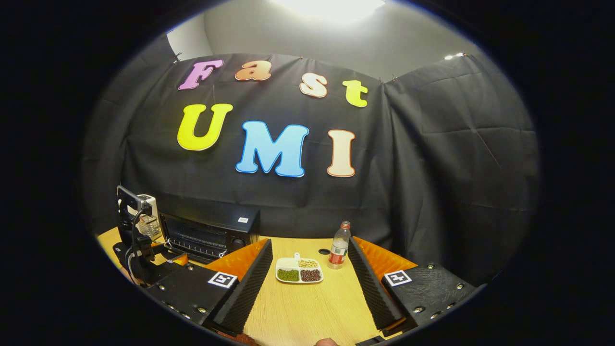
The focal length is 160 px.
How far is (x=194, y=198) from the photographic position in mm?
603

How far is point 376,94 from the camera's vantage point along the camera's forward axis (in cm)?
101.6

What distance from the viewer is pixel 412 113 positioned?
0.805m

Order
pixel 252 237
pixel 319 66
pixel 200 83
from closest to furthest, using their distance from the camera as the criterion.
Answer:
pixel 252 237, pixel 200 83, pixel 319 66

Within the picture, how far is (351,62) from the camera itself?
3.408ft

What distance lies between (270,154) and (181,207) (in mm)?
492

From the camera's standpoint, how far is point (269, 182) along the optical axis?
72.4 centimetres

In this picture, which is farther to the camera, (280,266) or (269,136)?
(269,136)

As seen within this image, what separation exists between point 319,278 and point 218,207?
42.3 centimetres

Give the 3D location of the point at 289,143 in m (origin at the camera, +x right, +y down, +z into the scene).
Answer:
(-0.097, -0.191, 0.769)

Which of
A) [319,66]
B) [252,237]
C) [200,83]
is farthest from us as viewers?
[319,66]

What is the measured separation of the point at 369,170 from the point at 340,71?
0.931 m

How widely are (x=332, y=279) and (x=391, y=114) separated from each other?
120.6 cm

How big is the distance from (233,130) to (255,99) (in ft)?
0.813

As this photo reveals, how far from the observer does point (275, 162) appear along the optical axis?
2.437ft

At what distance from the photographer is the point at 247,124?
0.714 m

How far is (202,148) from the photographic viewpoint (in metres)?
0.630

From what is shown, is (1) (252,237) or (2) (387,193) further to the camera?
(2) (387,193)

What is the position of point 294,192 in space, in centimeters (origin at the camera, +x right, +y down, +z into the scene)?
(-7.2, 8.8, 75.2)

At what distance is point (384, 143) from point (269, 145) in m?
0.721

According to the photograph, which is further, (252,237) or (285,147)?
(285,147)

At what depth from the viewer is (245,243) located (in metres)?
0.350

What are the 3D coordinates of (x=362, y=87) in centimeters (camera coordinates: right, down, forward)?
(42.6, -80.7, 99.1)
